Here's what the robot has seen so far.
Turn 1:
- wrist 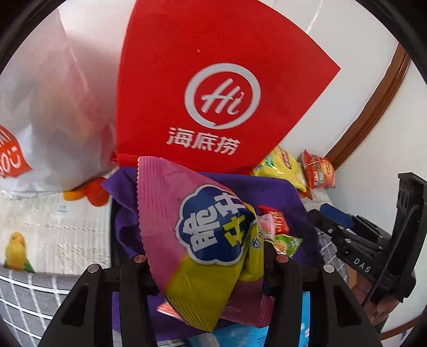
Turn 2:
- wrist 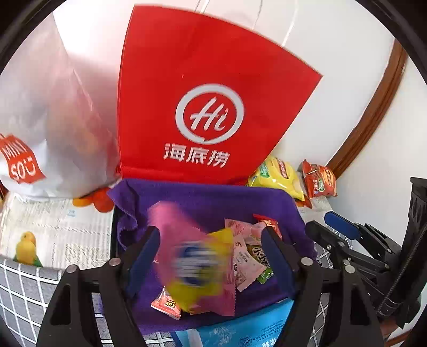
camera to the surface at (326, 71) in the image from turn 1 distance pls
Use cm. 12.3
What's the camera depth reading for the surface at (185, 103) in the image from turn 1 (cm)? 15.7
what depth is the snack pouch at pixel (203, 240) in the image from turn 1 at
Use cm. 7.0
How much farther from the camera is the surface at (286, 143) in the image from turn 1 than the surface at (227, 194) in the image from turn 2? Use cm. 12.9
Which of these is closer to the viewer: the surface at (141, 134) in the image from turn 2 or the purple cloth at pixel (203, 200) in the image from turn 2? surface at (141, 134) in the image from turn 2
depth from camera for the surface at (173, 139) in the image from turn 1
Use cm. 19.5
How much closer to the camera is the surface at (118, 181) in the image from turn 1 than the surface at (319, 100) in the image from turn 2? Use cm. 13.3
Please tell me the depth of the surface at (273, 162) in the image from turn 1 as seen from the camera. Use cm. 32.5
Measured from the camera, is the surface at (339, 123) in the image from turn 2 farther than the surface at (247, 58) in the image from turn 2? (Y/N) Y
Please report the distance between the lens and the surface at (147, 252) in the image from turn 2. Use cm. 8.7
